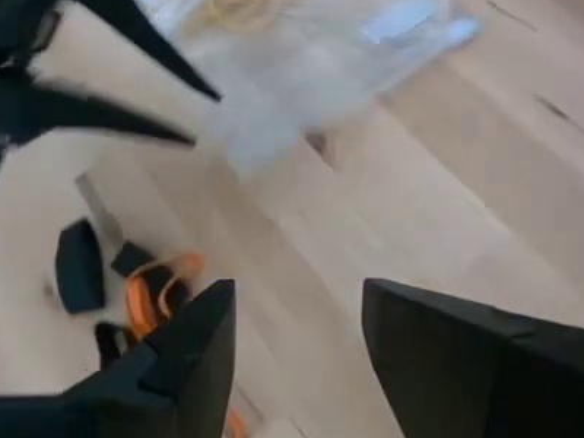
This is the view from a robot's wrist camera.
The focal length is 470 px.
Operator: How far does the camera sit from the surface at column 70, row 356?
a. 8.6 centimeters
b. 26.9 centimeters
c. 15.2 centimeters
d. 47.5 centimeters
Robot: b
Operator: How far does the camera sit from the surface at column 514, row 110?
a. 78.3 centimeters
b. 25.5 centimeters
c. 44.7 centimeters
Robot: b
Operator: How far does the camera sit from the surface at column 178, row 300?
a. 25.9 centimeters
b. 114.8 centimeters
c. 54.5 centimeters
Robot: a
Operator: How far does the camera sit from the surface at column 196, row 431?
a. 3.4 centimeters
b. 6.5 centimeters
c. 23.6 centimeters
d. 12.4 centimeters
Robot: b
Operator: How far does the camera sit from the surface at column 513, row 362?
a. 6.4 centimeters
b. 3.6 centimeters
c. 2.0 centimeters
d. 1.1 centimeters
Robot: a
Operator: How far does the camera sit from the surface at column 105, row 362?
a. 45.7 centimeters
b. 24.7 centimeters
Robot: b
